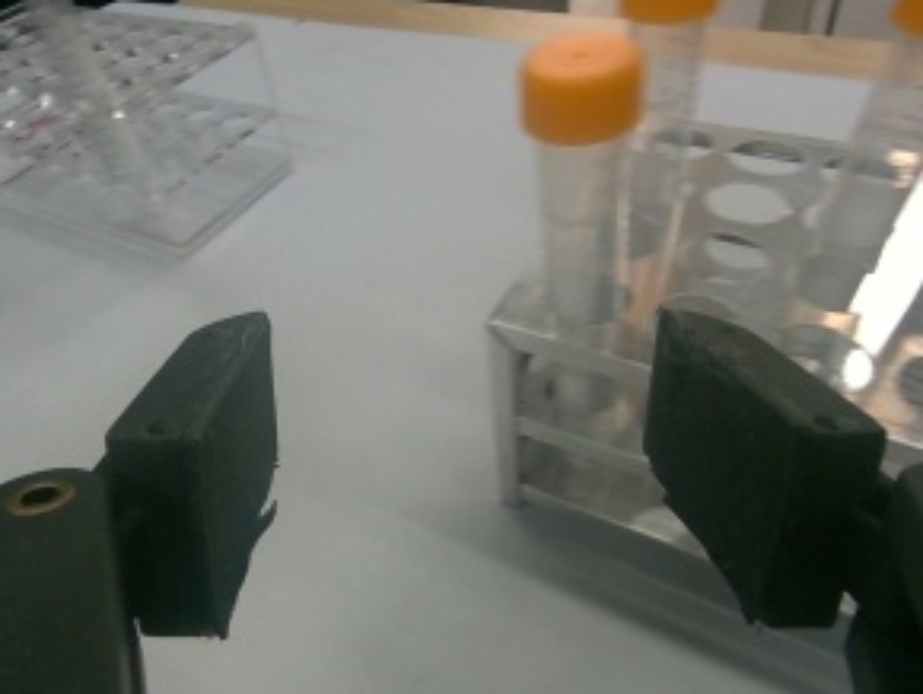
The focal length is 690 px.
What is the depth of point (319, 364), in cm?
25.4
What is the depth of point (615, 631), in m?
0.17
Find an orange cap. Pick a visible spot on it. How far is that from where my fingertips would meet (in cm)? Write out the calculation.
Where the fingertips would meet: pixel (467, 409), depth ≈ 11.2 cm
Orange cap: pixel (584, 68), depth ≈ 11.3 cm
Ahead = object depth − fingertip depth = 11.3 − 11.2 = 0.1 cm
Right of the fingertips ≈ 1.9 cm
Down from the fingertips ≈ -5.6 cm
Straight-line distance = √(ahead² + right² + down²) = √(0.1² + 1.9² + (-5.6)²) = 5.9 cm
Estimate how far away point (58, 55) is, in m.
0.27
